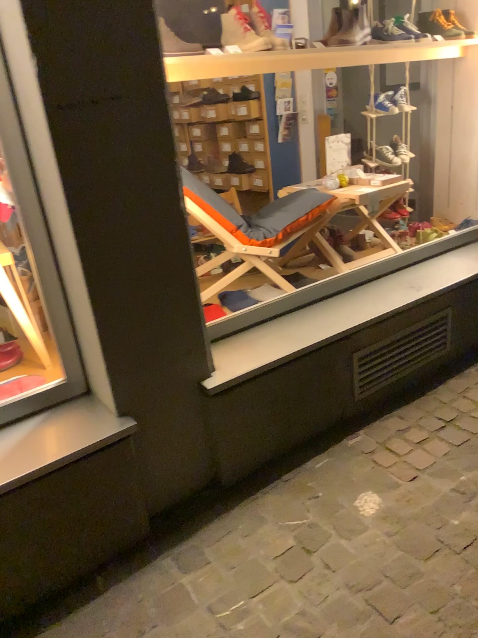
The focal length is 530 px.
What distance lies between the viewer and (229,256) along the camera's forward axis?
7.68 feet

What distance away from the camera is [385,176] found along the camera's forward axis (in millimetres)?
2570

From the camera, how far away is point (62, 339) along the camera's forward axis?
1.69 metres

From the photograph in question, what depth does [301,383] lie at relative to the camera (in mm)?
2002

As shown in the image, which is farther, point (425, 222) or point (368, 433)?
point (425, 222)

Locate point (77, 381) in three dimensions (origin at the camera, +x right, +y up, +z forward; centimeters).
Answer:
(-54, -23, 177)

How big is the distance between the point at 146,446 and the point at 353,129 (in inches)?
109

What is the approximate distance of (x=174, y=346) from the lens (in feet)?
5.59

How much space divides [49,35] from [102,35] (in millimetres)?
127

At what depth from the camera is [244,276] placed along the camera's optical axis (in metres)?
2.43

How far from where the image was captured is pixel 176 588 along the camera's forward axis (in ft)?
5.10

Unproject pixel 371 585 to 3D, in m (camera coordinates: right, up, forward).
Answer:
(0.38, -0.77, 1.49)

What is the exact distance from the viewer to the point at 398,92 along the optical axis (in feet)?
9.94

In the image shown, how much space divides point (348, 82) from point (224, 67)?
5.60 ft

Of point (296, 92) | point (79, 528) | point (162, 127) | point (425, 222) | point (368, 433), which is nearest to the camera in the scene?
point (162, 127)

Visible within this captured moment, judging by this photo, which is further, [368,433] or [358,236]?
[358,236]

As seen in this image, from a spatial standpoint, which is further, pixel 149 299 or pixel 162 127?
pixel 149 299

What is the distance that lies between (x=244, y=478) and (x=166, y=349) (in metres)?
0.60

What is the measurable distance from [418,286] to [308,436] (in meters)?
0.85

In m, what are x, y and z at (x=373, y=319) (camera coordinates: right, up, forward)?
(0.55, -0.03, 2.14)

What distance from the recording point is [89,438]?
5.11ft

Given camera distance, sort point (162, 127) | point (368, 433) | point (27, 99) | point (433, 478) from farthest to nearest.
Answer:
point (368, 433) > point (433, 478) > point (162, 127) > point (27, 99)

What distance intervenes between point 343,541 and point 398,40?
2.32 meters
